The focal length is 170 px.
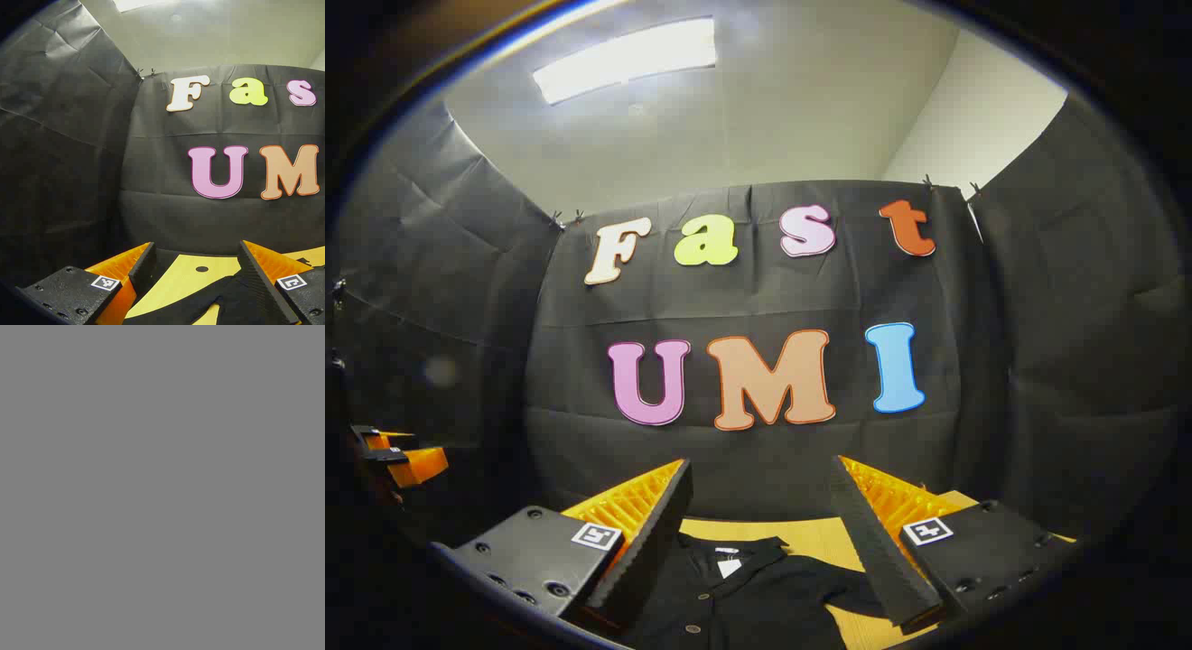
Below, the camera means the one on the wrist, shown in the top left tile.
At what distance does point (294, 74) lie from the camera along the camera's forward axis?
707 millimetres

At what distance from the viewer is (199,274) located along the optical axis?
0.51 metres

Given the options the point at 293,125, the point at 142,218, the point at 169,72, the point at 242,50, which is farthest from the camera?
the point at 242,50

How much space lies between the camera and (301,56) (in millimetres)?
1138

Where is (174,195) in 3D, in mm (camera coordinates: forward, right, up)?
(892, 59, -201)

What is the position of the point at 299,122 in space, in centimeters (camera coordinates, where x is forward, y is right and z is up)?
(66.1, 74.5, 26.7)

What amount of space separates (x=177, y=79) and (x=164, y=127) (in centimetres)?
45.8

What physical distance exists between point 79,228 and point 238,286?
0.67 m

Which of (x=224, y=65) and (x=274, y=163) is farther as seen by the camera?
(x=224, y=65)

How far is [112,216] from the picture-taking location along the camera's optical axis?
89.4 centimetres

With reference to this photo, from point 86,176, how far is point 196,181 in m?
0.56

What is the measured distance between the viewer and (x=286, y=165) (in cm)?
65.9

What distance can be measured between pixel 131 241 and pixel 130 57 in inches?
103.67

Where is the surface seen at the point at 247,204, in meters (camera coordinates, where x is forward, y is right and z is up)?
(0.716, 0.416, -0.239)

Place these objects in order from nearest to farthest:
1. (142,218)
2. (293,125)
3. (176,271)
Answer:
(176,271) < (293,125) < (142,218)

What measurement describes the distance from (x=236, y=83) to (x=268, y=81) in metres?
0.22

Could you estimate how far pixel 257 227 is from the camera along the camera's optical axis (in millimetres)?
667

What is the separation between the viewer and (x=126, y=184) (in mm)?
1032

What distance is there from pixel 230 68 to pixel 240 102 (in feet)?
1.17

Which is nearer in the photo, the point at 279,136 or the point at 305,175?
the point at 305,175

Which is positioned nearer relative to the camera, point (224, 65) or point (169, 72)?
point (224, 65)

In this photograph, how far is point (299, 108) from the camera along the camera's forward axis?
2.198 feet

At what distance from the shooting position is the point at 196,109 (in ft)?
3.14
